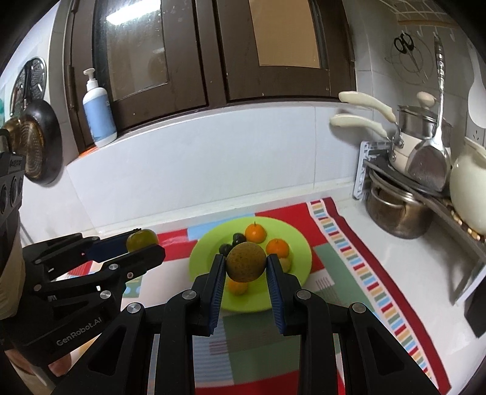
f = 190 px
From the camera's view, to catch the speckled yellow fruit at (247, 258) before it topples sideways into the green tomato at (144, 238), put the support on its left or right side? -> left
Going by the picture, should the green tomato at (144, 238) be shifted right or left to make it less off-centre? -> right
